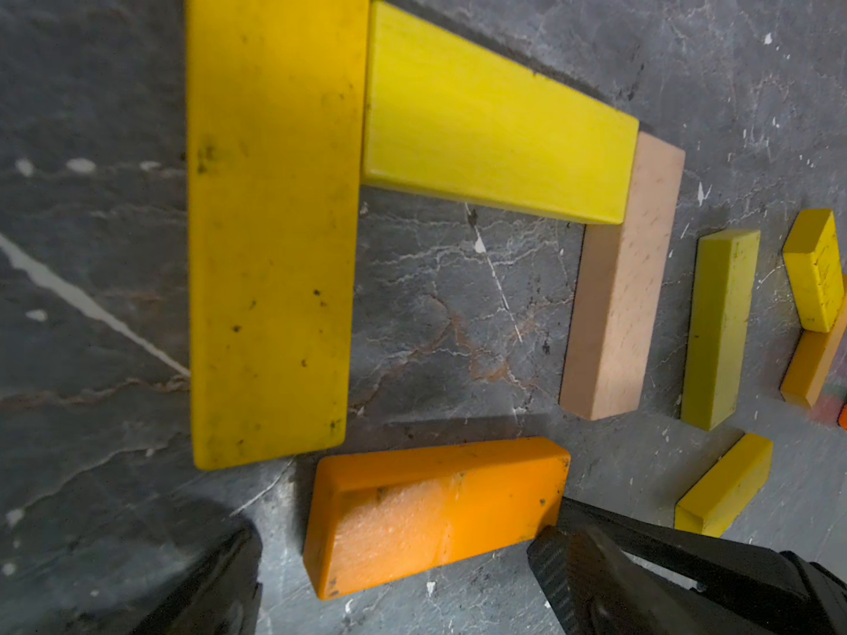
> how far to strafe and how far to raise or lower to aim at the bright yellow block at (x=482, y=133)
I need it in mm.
right 15, up 86
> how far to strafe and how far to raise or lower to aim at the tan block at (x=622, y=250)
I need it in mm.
right 66, up 54
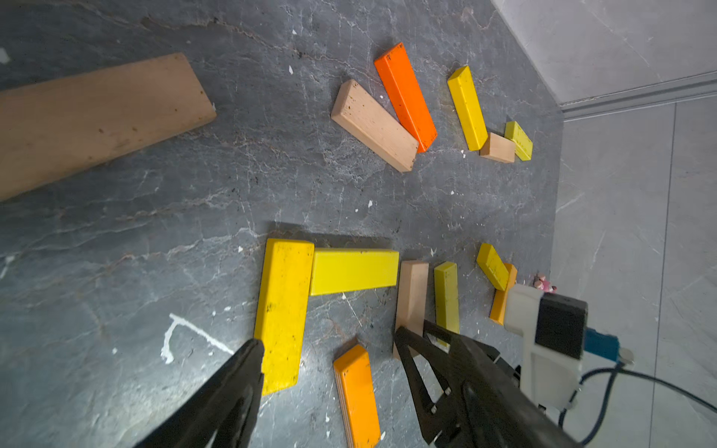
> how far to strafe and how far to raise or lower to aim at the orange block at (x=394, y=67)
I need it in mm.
right 32, up 96
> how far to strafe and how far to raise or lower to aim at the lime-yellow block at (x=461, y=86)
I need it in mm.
right 117, up 81
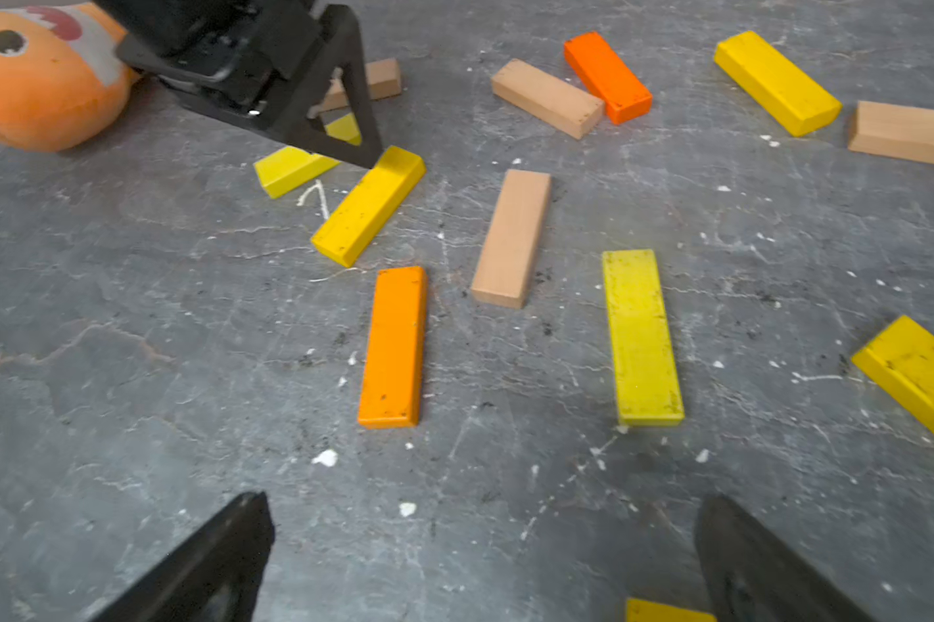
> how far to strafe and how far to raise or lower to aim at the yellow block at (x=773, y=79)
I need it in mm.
right 194, up 57
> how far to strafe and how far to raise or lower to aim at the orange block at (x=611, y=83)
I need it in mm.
right 88, up 53
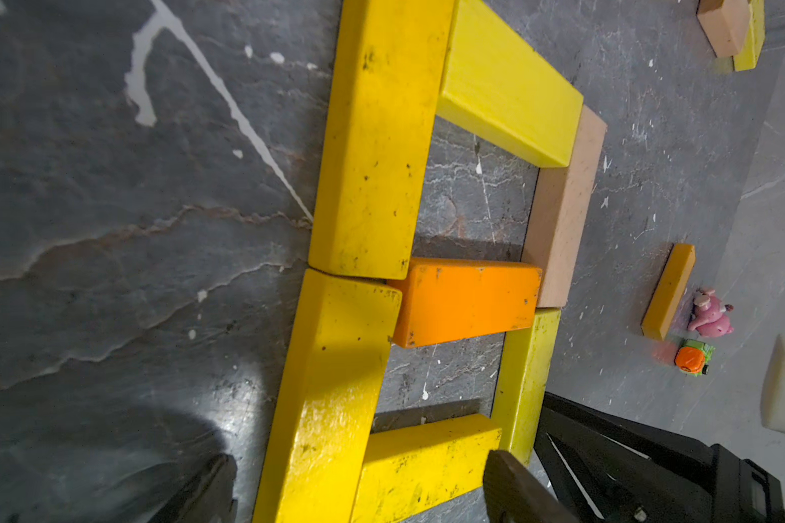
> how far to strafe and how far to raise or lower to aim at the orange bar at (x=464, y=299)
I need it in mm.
right 39, up 27
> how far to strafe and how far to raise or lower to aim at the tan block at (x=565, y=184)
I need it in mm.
right 94, up 58
